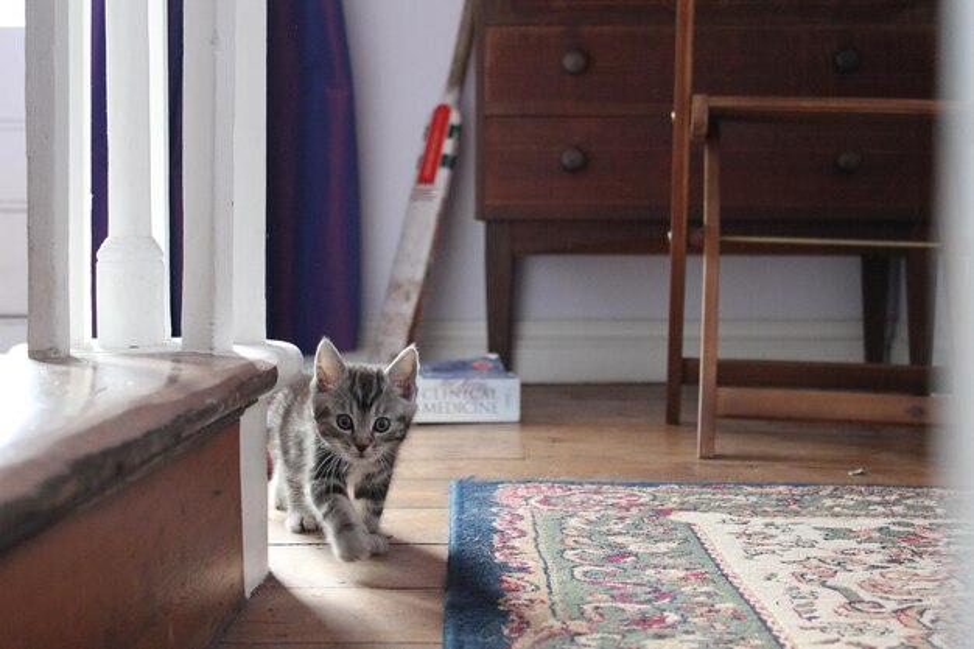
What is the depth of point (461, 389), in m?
2.225
